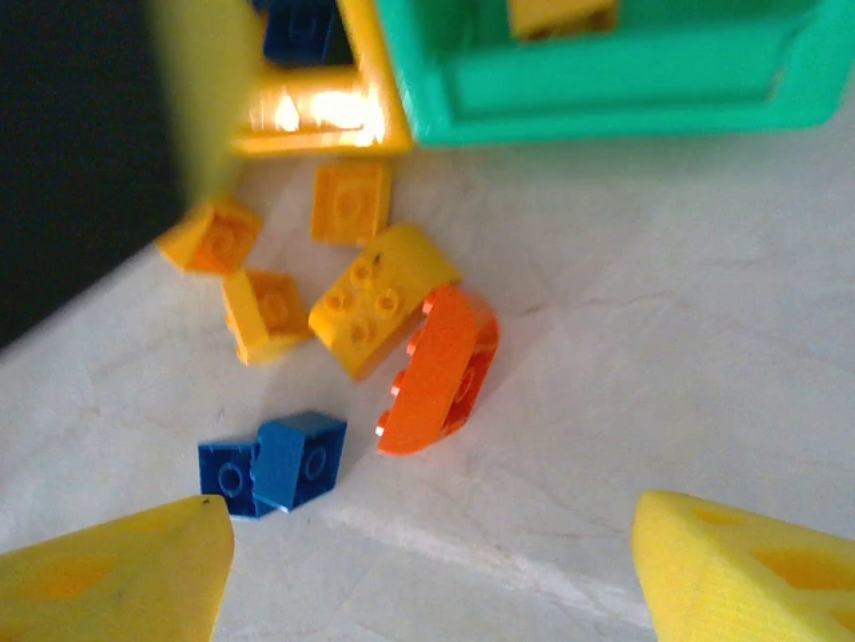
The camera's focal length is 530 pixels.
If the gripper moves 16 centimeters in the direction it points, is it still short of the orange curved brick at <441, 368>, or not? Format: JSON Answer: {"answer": false}
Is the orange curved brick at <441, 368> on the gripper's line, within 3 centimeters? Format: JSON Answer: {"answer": true}
